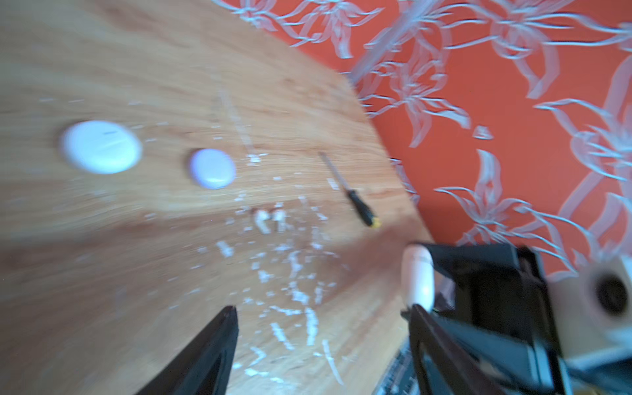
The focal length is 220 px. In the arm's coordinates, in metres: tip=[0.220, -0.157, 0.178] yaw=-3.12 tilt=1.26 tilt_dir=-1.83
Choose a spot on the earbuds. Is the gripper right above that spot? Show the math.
Earbuds: at (262, 219)
Spot straight below the gripper: (192, 352)
Error right in the picture ~ 0.039 m
Error up in the picture ~ 0.139 m
Picture right, in the arm's axes = (cos(yaw), sin(yaw)) = (cos(-3.12), sin(-3.12)) = (-1.000, -0.022)
Picture up, in the arm's axes = (-sin(yaw), cos(yaw)) = (0.022, -1.000)
Move = error right * picture right + error up * picture up = 0.039 * (-1.000, -0.022) + 0.139 * (0.022, -1.000) = (-0.036, -0.140) m
Goal = tip + move = (0.220, -0.157) + (-0.036, -0.140) = (0.184, -0.297) m
Distance to move = sqrt((-0.036)**2 + (-0.140)**2) = 0.145 m
Lined up (within 0.02 m)? 0.145 >= 0.02, so no
